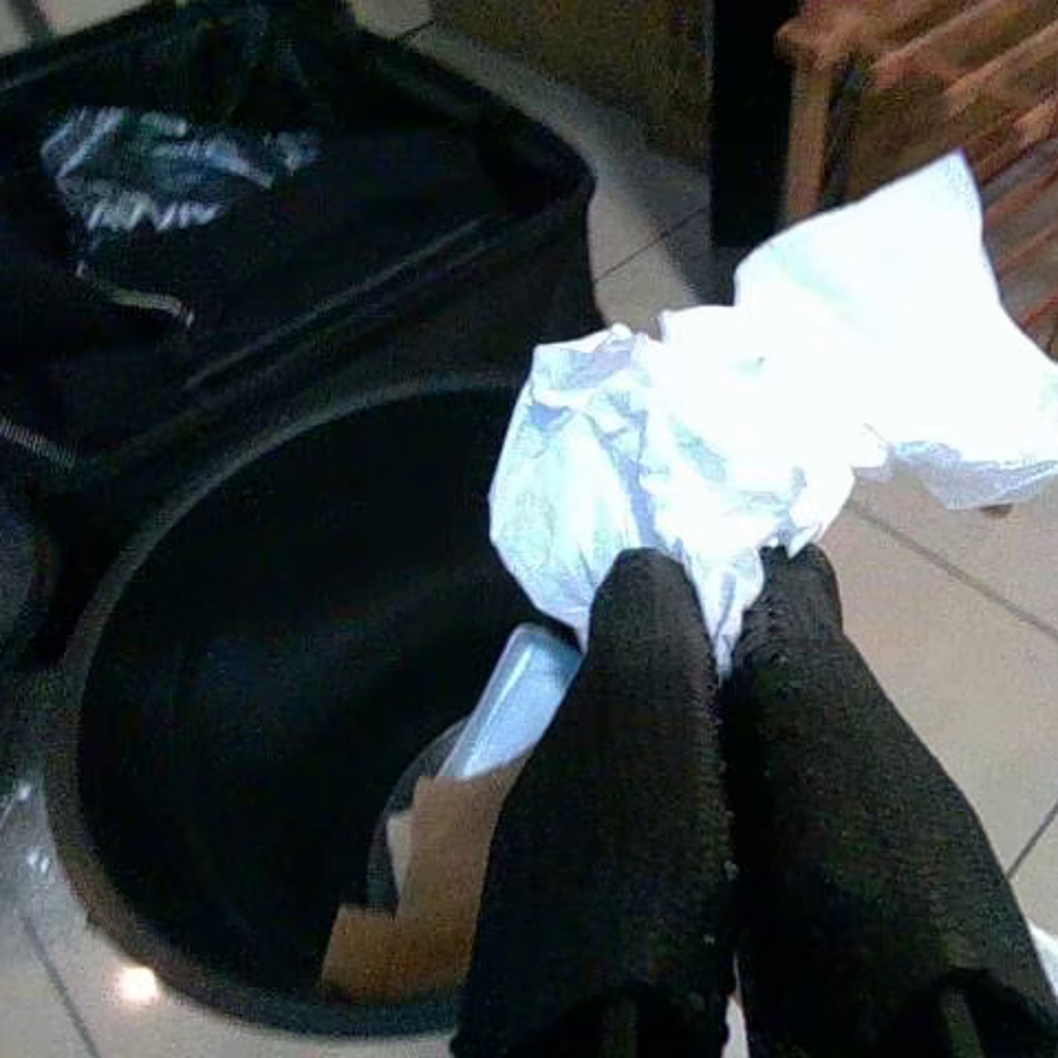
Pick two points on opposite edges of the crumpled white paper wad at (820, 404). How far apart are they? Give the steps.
Real span: about 7.2 cm
Edges: (511, 573), (1002, 305)
Span in pixels = sqrt((1002 - 511)^2 + (573 - 305)^2) = 559 px
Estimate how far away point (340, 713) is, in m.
0.450
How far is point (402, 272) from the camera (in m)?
0.439
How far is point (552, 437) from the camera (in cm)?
10.9
